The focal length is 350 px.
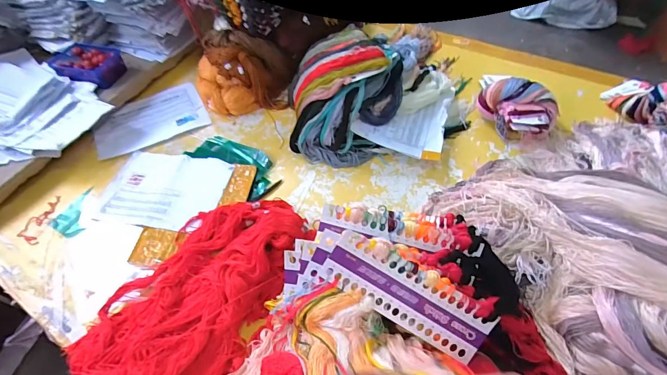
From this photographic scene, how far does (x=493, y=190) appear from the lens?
68.5 centimetres

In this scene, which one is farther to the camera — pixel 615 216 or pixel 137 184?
pixel 137 184

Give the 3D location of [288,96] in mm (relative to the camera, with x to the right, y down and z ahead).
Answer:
(-126, -253, 969)

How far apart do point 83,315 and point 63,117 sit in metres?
0.528

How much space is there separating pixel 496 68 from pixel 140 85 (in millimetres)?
1044

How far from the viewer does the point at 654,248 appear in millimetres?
546

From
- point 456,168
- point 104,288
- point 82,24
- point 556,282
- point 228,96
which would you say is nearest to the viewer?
point 556,282

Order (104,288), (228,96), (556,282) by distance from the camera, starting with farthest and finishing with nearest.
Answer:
1. (228,96)
2. (104,288)
3. (556,282)

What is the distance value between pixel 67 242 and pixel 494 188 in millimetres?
883

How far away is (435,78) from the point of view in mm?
867

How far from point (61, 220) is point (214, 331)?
19.06 inches

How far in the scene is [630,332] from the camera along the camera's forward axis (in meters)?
0.501

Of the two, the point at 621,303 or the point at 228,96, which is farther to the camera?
the point at 228,96

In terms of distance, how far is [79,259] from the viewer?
0.694m

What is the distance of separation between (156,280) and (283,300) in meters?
0.271

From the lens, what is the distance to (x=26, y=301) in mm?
642

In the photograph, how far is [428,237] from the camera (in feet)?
1.707

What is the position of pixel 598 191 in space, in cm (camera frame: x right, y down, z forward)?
(51.0, 0.7, 66.7)

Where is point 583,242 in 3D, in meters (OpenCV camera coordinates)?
(0.419, 0.092, 0.582)

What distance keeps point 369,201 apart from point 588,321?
0.417 m

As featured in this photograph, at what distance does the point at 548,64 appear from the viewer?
103.4 cm

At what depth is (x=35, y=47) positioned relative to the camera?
107.1cm
